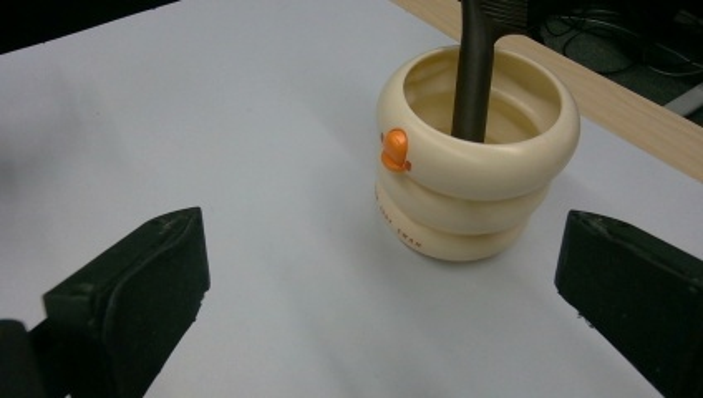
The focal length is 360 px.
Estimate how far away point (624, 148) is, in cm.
28.3
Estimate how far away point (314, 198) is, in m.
0.269
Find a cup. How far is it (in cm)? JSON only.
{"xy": [476, 166], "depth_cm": 16.1}
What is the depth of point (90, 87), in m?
0.363
